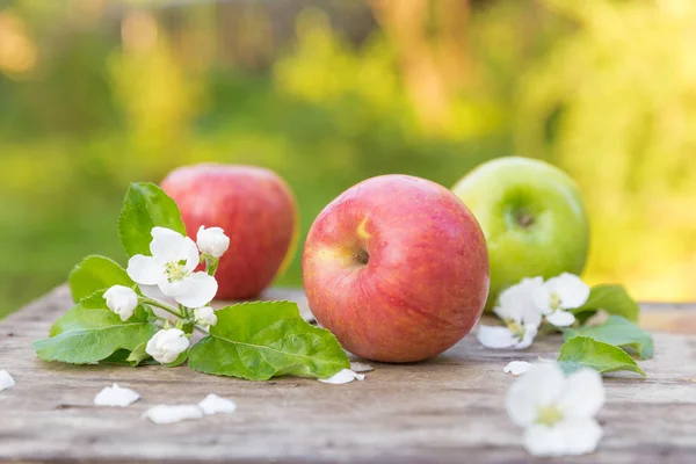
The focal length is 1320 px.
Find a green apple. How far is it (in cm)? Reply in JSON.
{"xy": [527, 219], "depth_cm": 68.3}
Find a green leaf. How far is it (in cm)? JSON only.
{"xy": [267, 345], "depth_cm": 54.4}
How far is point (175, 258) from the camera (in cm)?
55.3
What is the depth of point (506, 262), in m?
0.67
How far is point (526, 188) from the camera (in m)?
0.68
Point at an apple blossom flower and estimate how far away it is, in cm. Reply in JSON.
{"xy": [557, 410], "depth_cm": 46.2}
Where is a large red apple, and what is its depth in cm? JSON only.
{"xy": [396, 268], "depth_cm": 54.7}
